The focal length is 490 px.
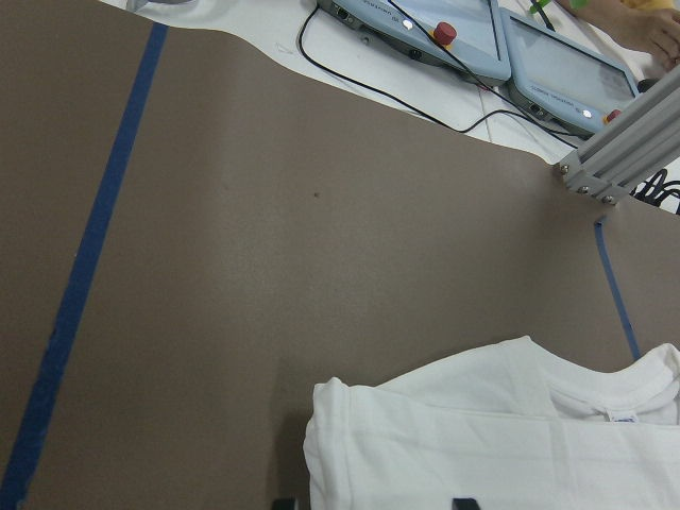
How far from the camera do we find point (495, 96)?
0.717m

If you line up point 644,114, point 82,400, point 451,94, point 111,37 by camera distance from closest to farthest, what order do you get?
point 82,400, point 111,37, point 644,114, point 451,94

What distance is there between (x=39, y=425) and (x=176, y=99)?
0.689 ft

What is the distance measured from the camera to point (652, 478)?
0.332 metres

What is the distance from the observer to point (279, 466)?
0.771 feet

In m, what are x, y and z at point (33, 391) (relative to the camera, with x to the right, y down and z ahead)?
(-0.130, 0.056, 0.208)

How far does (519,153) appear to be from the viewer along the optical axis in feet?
1.513

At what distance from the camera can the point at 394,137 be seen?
0.398 metres

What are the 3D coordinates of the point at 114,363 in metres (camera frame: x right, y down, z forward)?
(-0.104, 0.049, 0.227)

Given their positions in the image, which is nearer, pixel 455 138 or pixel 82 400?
pixel 82 400

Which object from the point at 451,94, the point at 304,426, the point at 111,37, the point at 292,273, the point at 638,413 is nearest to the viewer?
the point at 304,426

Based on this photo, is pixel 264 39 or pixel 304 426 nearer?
pixel 304 426

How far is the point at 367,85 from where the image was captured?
1.962 feet

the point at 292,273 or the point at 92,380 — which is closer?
the point at 92,380

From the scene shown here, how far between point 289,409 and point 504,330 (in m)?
0.169

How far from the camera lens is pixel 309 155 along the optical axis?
34.7 cm

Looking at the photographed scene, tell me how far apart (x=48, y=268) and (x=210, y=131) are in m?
0.134

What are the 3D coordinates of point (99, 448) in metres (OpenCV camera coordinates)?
(-0.101, 0.080, 0.208)

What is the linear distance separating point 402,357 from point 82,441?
0.563ft

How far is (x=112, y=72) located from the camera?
31.0 centimetres

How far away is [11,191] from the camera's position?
24.6 cm

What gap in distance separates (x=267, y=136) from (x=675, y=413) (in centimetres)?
36.9

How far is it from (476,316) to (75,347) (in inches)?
9.54
